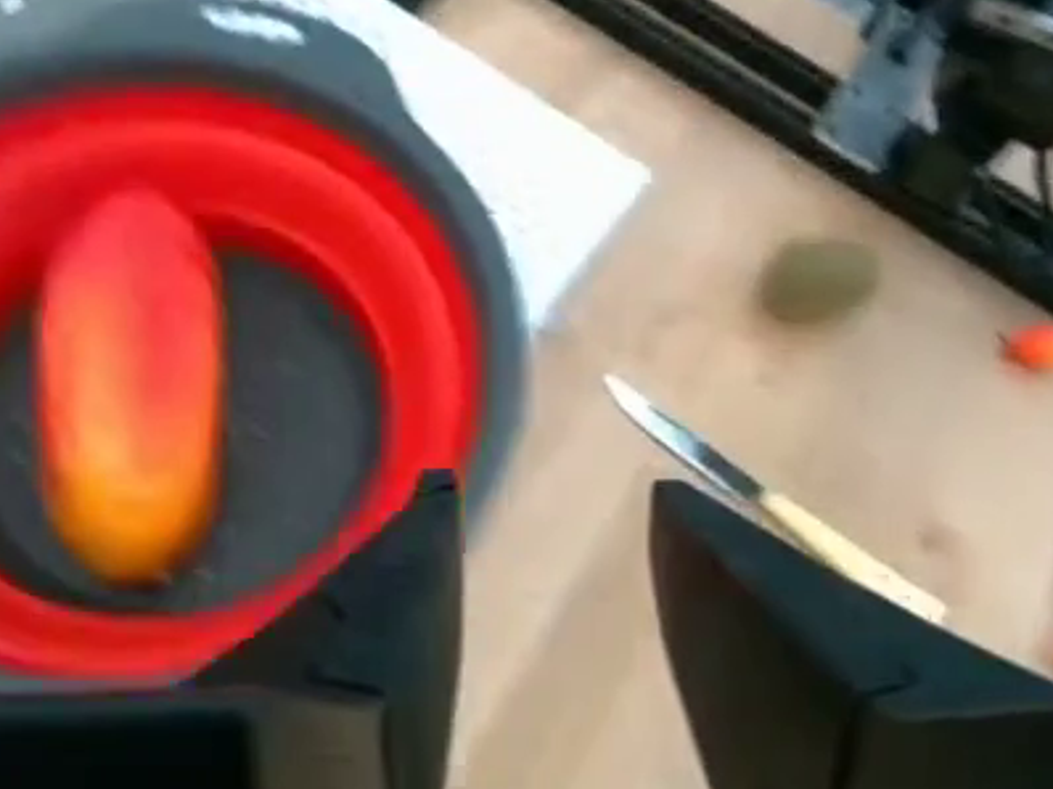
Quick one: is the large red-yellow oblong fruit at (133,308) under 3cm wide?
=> No
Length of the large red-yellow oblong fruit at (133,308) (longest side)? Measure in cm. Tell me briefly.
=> Around 11.7cm long.
